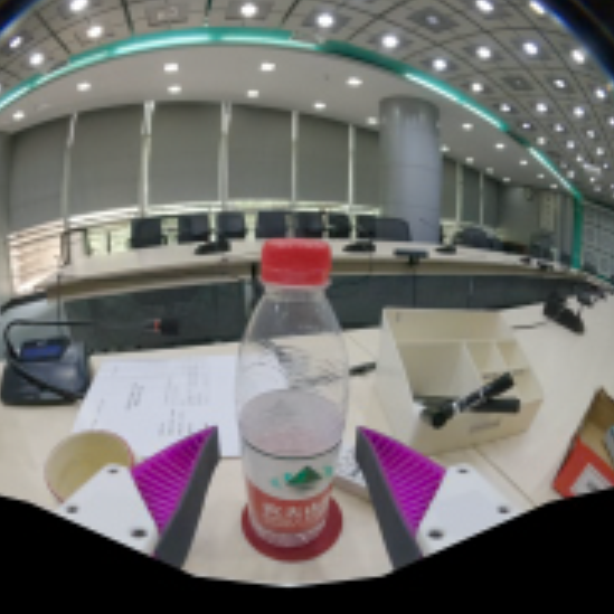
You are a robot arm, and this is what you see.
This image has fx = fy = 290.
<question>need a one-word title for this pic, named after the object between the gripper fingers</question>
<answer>Bottle</answer>
<question>What depth would a depth sensor at the camera report for the pale cup @ column 88, row 464?</question>
<answer>0.15 metres.</answer>
<question>So how far away from us is the table @ column 219, row 515 in this picture?</question>
<answer>0.20 metres.</answer>
<question>Straight-line distance, the table @ column 219, row 515 to the point @ column 45, row 364?</question>
<answer>0.38 metres.</answer>
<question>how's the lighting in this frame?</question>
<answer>It's evenly and brightly lit, with lots of ceiling lights on.</answer>
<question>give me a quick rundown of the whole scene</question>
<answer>A gripper with purple-ridged fingers is positioned around a clear, red-capped drink bottle on a light table in a meeting room. Nearby are printed papers, a cup, a desk microphone, a cream organizer with dark pens and part of a red box. Behind are a long table, dark chairs and windows with grey blinds.</answer>
<question>Give the 3D distance separating point column 98, row 307 and the pale cup @ column 88, row 464.</question>
<answer>1.67 metres.</answer>
